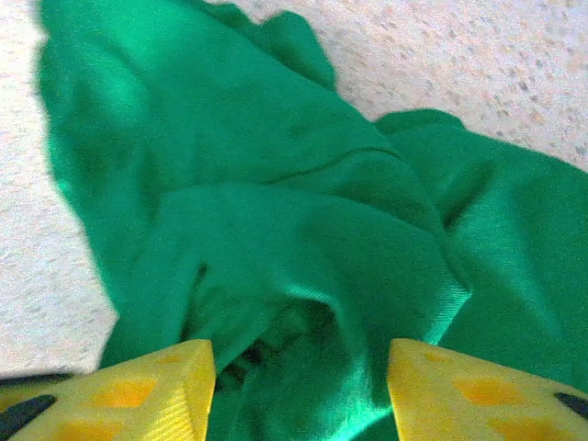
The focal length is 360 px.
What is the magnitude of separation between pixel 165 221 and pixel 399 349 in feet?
0.347

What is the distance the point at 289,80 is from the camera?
0.154 meters

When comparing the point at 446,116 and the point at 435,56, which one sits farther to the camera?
the point at 435,56

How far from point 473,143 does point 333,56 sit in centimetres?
10.1

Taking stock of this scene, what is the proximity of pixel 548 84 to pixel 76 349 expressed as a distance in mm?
310

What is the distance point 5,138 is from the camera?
0.860 feet

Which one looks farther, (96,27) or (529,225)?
(96,27)

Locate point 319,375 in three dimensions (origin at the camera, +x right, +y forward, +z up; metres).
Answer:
(0.007, 0.113, -0.047)

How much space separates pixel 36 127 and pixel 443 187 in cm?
27.5

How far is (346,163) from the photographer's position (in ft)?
0.457

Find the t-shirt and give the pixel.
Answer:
[275,185]

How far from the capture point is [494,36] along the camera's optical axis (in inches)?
7.02

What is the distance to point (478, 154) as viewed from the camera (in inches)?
5.25

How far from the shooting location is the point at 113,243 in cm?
16.0

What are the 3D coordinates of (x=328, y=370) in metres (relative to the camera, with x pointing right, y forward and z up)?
(0.010, 0.111, -0.045)

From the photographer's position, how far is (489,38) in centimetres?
17.9

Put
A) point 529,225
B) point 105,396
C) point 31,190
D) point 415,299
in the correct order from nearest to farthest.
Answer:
point 105,396
point 415,299
point 529,225
point 31,190

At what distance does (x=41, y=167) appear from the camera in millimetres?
251
